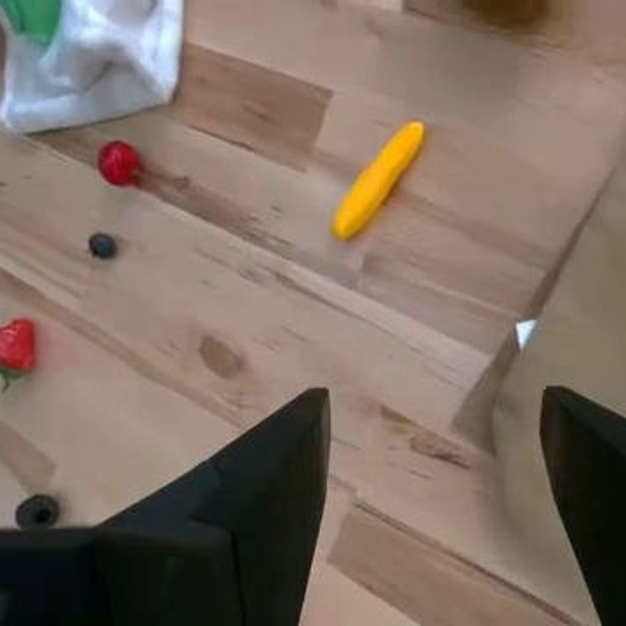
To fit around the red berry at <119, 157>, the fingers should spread 2 centimetres.
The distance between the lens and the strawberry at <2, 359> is 34 centimetres.
